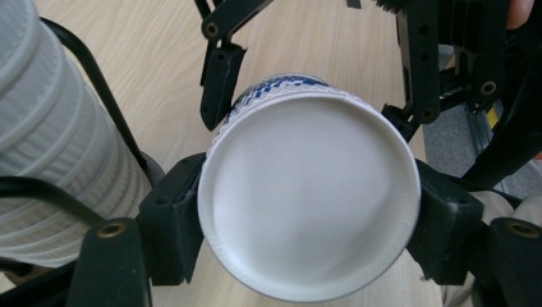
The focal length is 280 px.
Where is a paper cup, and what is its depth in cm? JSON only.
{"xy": [309, 191], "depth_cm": 7.9}
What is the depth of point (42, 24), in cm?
8.9
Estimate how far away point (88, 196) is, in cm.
12.0
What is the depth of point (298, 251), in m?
0.082
